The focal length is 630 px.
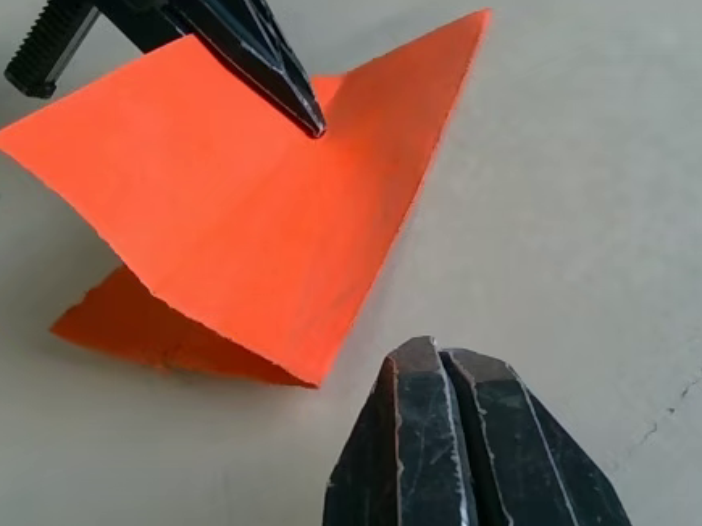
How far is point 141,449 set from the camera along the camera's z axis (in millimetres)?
122

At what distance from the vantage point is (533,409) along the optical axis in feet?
0.237

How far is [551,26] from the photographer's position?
19.1 cm

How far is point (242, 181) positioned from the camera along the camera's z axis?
159mm

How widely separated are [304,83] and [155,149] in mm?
51

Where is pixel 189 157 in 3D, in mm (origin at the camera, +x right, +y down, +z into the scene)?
(-37, -24, 148)

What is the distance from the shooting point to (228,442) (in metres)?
0.119

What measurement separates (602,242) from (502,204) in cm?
2.5

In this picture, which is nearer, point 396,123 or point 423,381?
point 423,381

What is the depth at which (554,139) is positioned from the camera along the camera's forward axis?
0.525 feet

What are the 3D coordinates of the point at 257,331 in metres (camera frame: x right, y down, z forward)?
(-0.019, 0.014, 0.132)

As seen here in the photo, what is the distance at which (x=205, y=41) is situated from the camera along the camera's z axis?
16.7cm

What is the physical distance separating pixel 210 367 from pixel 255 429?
0.70 inches

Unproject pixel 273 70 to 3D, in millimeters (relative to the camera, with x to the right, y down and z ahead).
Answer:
(-20, -51, 170)

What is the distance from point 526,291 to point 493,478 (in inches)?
2.94

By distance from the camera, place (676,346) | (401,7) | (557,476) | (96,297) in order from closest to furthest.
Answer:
(557,476)
(676,346)
(96,297)
(401,7)

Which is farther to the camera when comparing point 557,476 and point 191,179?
point 191,179

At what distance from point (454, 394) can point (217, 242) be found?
0.084 m

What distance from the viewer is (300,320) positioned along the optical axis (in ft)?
0.445

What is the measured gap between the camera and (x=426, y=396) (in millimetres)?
73

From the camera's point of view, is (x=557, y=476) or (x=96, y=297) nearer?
(x=557, y=476)

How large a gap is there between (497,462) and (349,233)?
0.095 metres

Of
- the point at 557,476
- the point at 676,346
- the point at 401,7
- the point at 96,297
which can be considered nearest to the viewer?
the point at 557,476
